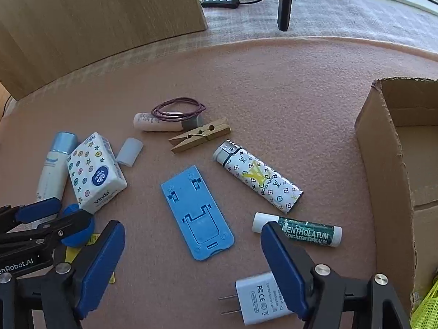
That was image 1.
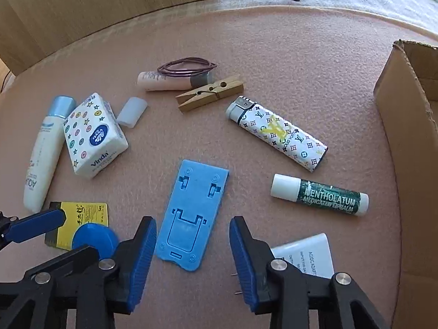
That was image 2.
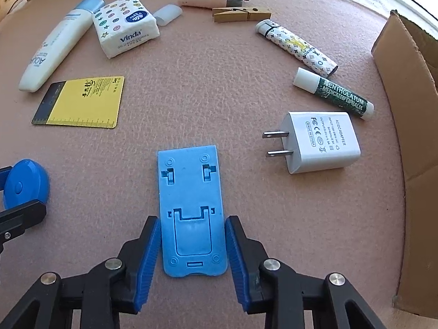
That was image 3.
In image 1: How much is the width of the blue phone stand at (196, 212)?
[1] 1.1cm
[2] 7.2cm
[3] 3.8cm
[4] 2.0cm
[3] 3.8cm
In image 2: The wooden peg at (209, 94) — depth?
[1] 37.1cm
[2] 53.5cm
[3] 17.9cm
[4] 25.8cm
[3] 17.9cm
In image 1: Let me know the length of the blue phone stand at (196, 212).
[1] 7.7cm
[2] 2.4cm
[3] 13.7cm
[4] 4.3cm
[1] 7.7cm
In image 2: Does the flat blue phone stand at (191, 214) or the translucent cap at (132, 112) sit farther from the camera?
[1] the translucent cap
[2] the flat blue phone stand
[1] the translucent cap
